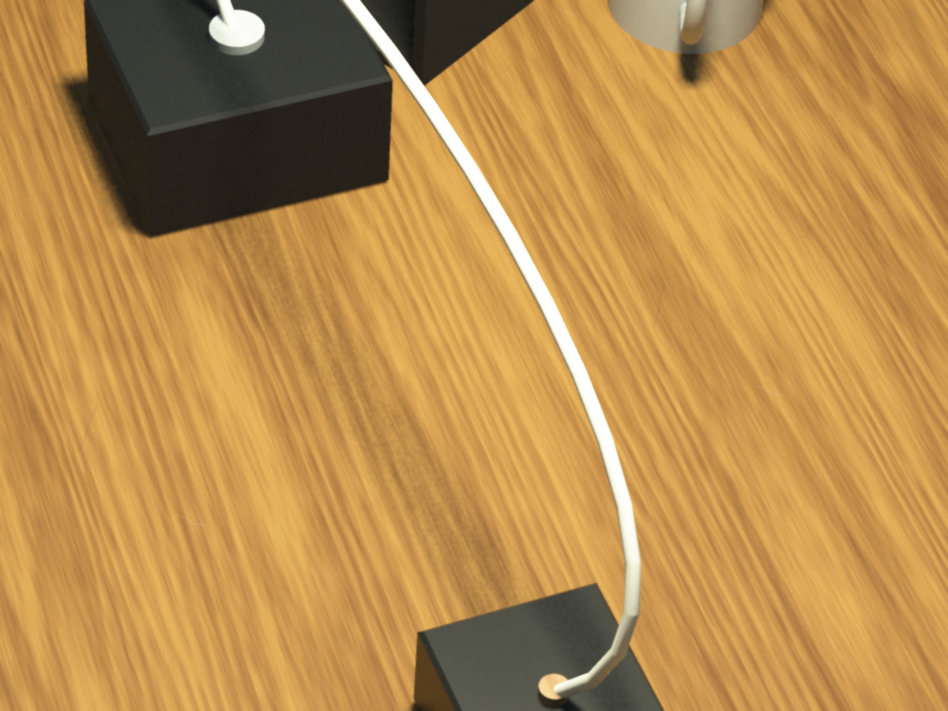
The distance from the camera to the spot at pixel column 630, row 519 is 1.21 m.
Between the spot at pixel column 773, row 581 and the spot at pixel column 469, row 42, the greater distance from the camera belongs to the spot at pixel column 469, row 42.
Measured from the camera, the spot at pixel column 650, row 684 is 1.27 m away.
The distance between the lens and the spot at pixel column 778, row 630 is 1.35 m.
